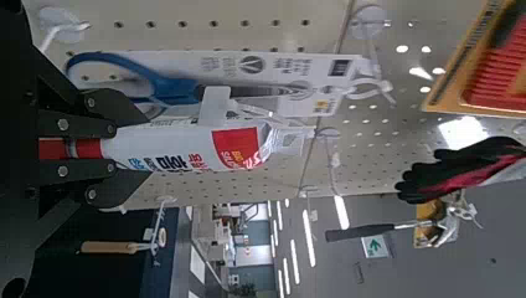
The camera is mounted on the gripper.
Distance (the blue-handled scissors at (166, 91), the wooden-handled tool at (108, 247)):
0.399 meters.
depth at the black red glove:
0.331 meters.
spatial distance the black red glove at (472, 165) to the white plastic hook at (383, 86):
0.213 meters.
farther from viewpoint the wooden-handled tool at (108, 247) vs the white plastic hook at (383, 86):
The wooden-handled tool.
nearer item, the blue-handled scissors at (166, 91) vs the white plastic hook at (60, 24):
The blue-handled scissors.
